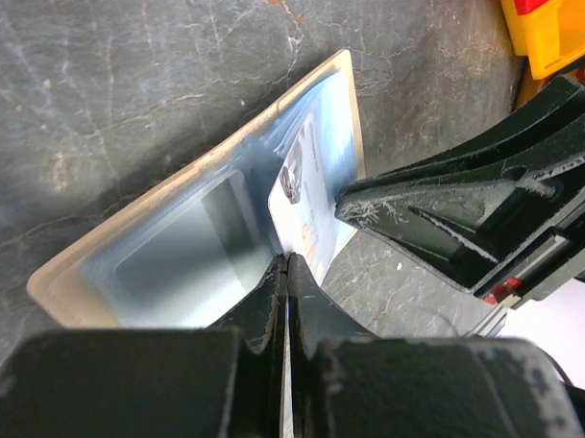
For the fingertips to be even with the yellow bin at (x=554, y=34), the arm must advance 27.5 centimetres.
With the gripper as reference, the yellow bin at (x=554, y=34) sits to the right.
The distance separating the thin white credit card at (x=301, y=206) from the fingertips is 2.7 centimetres.
